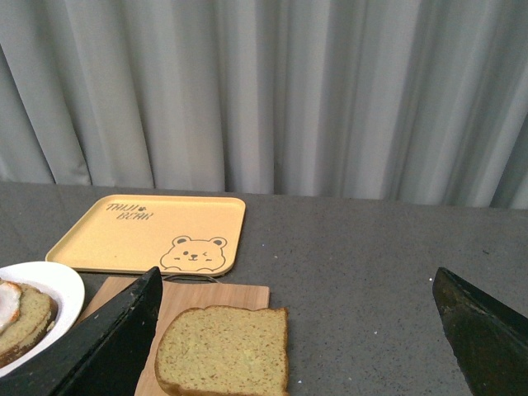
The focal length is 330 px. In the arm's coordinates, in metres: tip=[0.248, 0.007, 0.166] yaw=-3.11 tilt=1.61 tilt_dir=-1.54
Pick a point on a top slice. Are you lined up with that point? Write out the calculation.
Top slice: at (223, 351)
Going straight down, the gripper lands: below the image
Error right in the image ~ -0.062 m
Error up in the image ~ 0.168 m
Image right, in the arm's axes = (cos(yaw), sin(yaw)) = (cos(-3.11), sin(-3.11)) = (-1.000, -0.032)
Image up, in the arm's axes = (-sin(yaw), cos(yaw)) = (0.032, -1.000)
Move = error right * image right + error up * image up = -0.062 * (-1.000, -0.032) + 0.168 * (0.032, -1.000) = (0.067, -0.166) m
Target = tip + move = (0.248, 0.007) + (0.067, -0.166) = (0.315, -0.159) m
Length of the move = sqrt(0.067**2 + (-0.166)**2) = 0.179 m
Lined up (within 0.02 m)? 0.179 >= 0.02, so no
